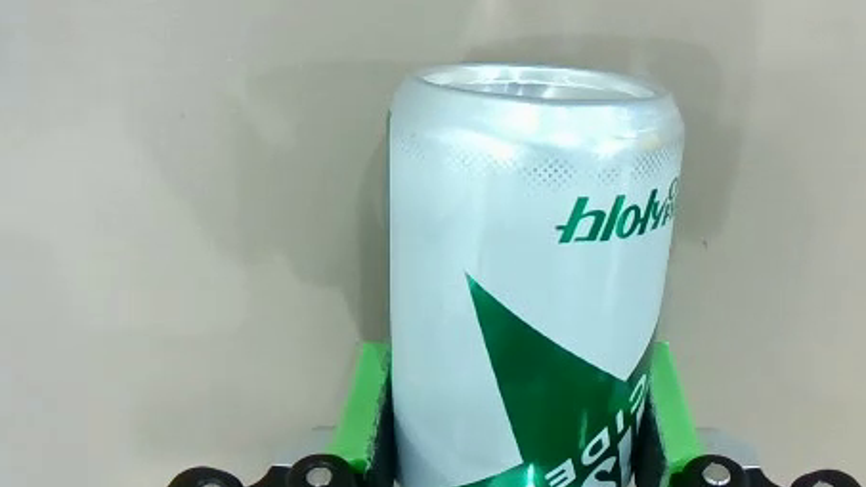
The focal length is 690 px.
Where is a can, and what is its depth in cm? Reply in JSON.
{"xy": [530, 170], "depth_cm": 10.1}
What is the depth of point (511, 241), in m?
0.104
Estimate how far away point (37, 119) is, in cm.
13.9
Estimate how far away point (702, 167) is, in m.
0.157
